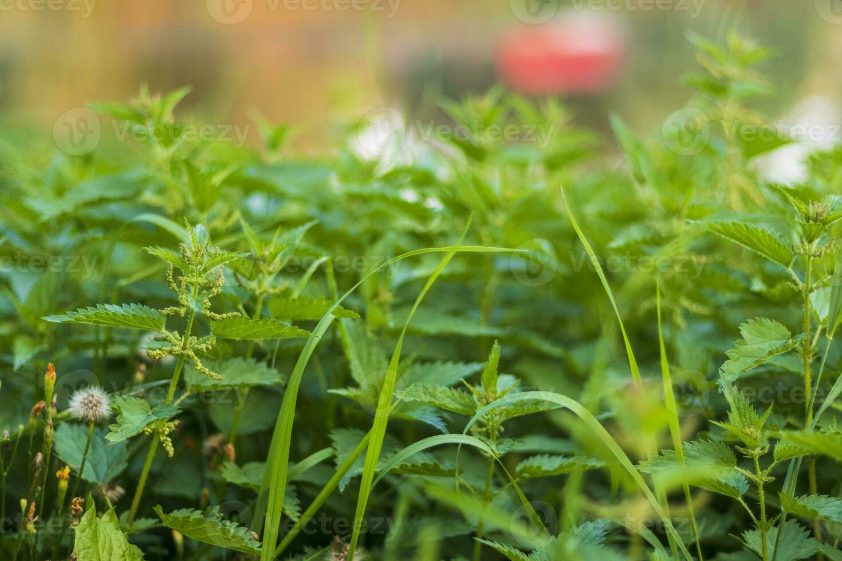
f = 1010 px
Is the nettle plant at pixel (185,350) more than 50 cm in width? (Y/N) N
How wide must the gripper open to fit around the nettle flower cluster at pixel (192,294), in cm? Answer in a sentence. From the image, the width of the nettle flower cluster at pixel (192,294) is estimated at 5.8 cm.
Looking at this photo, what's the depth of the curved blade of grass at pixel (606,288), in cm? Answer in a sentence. The camera is separated from the curved blade of grass at pixel (606,288) by 81.0 cm.
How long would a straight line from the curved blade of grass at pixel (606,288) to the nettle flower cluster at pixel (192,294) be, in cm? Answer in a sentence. The direct distance between the curved blade of grass at pixel (606,288) and the nettle flower cluster at pixel (192,294) works out to 33.1 cm.
